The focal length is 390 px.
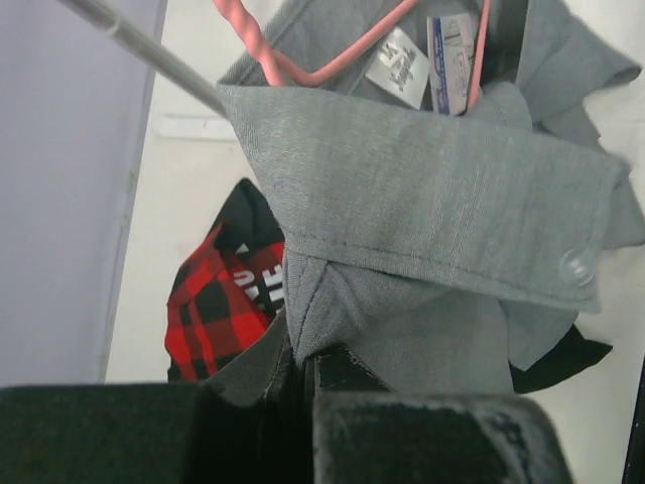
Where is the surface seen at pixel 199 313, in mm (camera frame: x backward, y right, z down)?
(-401, -132, 69)

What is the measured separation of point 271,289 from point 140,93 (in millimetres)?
477

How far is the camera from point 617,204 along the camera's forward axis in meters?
0.362

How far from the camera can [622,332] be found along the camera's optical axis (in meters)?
0.391

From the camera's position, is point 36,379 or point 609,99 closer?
point 609,99

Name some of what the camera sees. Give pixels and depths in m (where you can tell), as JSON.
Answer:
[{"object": "hanger", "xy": [310, 79]}, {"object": "grey cloth", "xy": [423, 202], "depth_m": 0.103}]

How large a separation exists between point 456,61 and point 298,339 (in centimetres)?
15.4

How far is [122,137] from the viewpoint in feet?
2.133

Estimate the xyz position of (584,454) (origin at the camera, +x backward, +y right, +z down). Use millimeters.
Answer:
(-398, 264, 214)

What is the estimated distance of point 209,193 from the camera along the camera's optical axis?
1.931ft

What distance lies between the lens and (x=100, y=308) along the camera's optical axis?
25.98 inches

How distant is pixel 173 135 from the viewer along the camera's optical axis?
1.956 feet

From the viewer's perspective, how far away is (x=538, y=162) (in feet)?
0.365

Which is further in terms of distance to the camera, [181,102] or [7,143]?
[181,102]

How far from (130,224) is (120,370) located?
9.52 inches

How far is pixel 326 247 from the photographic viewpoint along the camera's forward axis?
0.333ft

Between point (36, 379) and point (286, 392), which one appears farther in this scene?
point (36, 379)

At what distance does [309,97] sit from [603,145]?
1.403 ft
